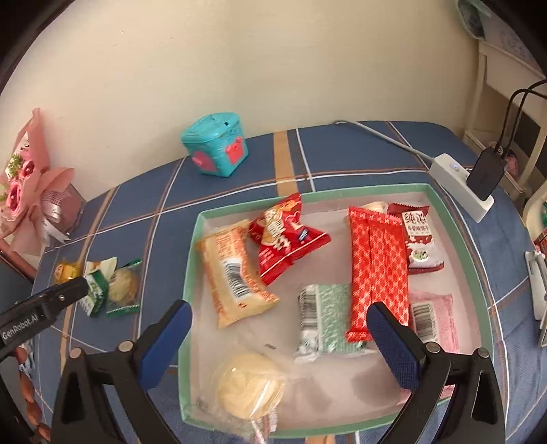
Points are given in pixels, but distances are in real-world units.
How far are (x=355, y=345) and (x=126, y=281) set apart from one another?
273mm

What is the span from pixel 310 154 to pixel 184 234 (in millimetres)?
224

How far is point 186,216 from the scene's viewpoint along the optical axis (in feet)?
0.937

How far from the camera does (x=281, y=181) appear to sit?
282 mm

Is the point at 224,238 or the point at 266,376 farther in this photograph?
the point at 224,238

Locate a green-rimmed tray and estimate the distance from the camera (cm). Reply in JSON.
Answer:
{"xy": [191, 273], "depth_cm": 20.5}

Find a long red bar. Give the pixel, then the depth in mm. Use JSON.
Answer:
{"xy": [378, 266], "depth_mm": 160}

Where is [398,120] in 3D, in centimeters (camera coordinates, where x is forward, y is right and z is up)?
(34.9, 26.7, 26.2)

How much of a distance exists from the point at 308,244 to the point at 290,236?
0.69 inches

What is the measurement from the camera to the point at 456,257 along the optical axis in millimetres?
171

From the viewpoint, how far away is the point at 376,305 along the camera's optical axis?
0.301 feet

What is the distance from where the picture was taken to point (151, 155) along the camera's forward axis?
376 mm

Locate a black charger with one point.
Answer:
[475, 184]

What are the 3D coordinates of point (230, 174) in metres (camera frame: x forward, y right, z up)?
(0.322, -0.075, 0.106)

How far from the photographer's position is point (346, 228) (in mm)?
227

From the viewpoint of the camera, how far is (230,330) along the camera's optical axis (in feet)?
0.619

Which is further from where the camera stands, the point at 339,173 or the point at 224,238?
the point at 339,173

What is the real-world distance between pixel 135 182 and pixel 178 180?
6.11 inches

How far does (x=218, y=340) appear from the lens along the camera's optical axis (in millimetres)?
184
